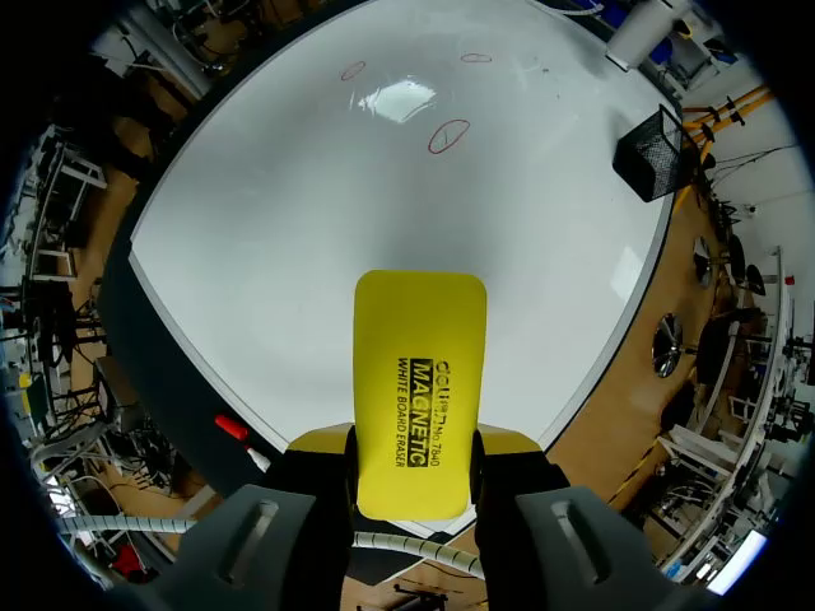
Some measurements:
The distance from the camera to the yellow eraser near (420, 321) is 8.8 centimetres.
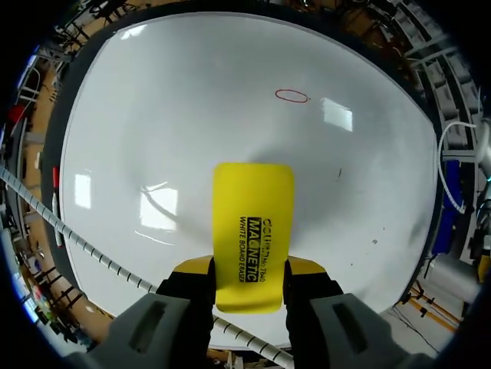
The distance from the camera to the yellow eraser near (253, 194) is 8.8 centimetres.
